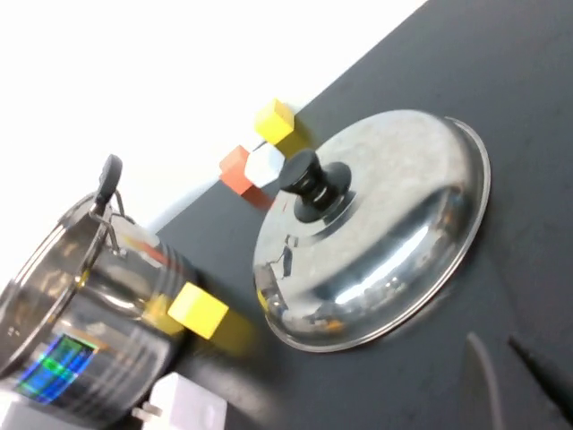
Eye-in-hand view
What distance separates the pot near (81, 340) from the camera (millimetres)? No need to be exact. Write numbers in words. four hundred seventy-nine millimetres
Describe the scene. A shiny metal lid with a black knob lies on a dark surface, with a metal pot to its left. Several small blocks in yellow, white and orange are scattered around them. The view is tilted, and the background is bright white.
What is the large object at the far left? A metal pot.
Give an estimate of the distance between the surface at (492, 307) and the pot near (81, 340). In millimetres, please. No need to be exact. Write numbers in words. three hundred forty-two millimetres
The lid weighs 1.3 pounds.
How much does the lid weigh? The lid weighs 1.3 pounds.
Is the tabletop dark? Yes, it is dark.
